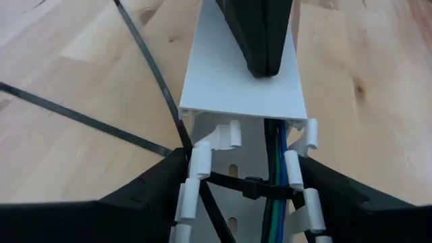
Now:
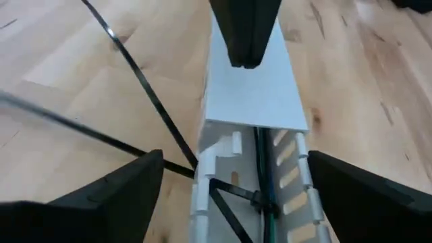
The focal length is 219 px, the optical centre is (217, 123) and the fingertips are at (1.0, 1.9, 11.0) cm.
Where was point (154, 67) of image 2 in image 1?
[185, 39]
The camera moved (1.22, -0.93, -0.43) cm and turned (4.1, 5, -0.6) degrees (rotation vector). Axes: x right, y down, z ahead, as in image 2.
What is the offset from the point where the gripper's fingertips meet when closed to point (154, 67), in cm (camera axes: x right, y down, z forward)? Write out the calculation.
Match in image 1: (185, 39)
Lens distortion: small
Corrected for the turn = (185, 39) rotated by (-4.1, -5, 0.6) degrees = (167, 55)
Shift in x = 167 - 154 = 13 px
Pixels from centre = 167 - 217 = -50 px
Depth = (focal length * move right - pixels from centre * move ahead) / shift = (219 * 1.22 - (-50) * (-0.43)) / 13 = (267.18 - 21.5) / 13 = 245.68 / 13 = 18.9 cm
Right of the camera = (x - centre x) * depth / focal length = (154 - 217) * 18.9 / 219 = -5.4 cm
Down from the camera = (y - centre y) * depth / focal length = (67 - 123) * 18.9 / 219 = -4.8 cm
Offset = (right, down, depth) - fingertips = (-5.4, -4.8, 18.9) - (1.0, 1.9, 11.0) = (-6.4, -6.7, 7.9) cm
Would closing now pinch that exact spot? no
